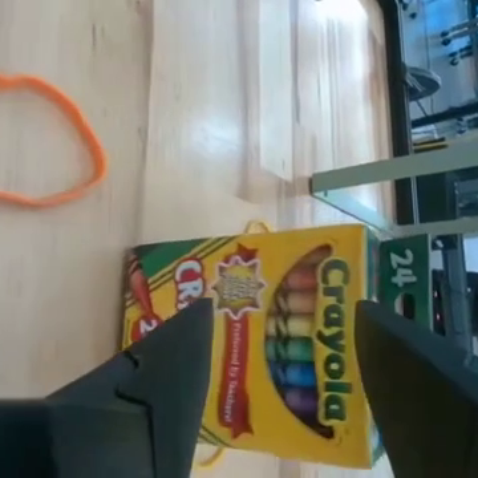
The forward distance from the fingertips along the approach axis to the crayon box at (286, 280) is 3.7 cm.
